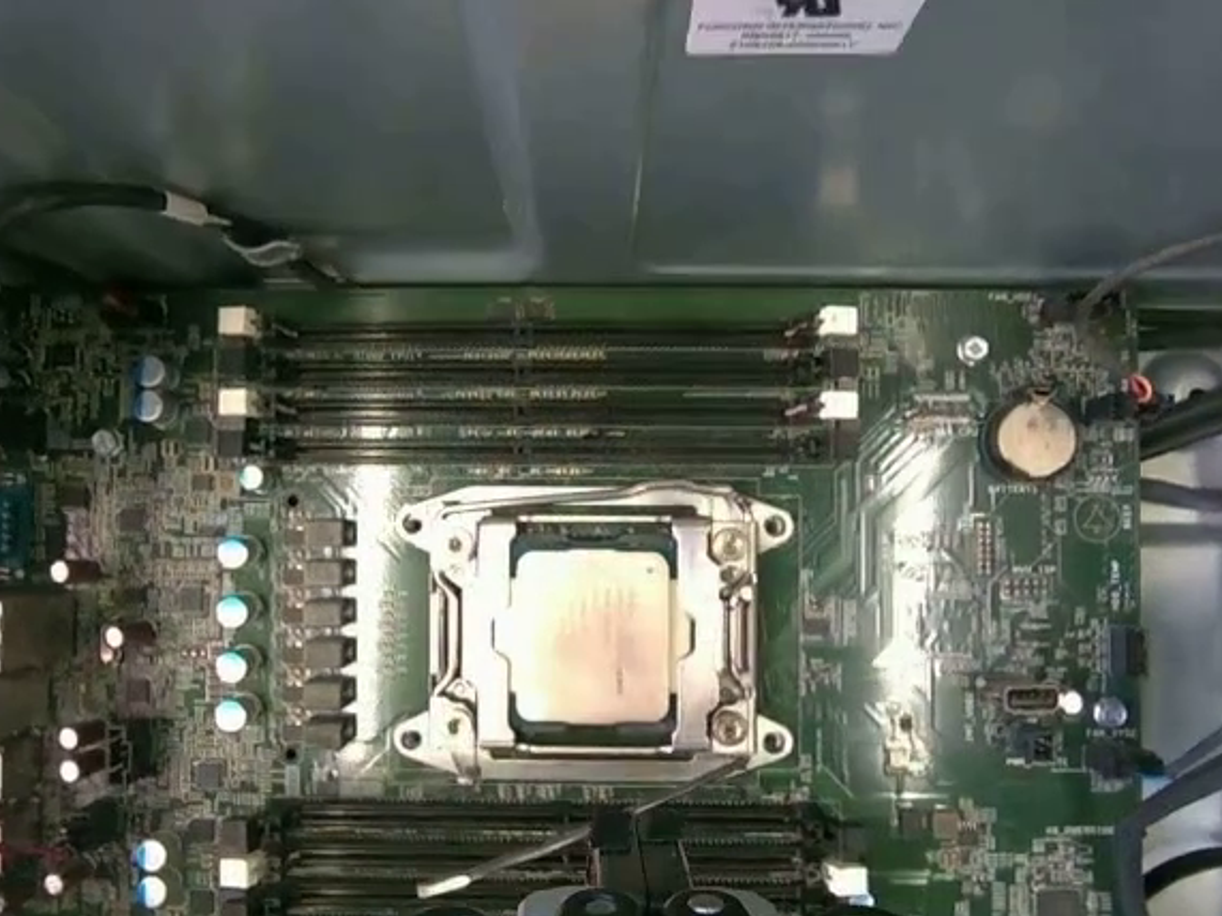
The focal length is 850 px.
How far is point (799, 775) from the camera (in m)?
0.219
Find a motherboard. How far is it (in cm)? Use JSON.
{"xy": [431, 576], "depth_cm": 21.7}
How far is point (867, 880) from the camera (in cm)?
21.8
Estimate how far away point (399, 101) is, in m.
0.138
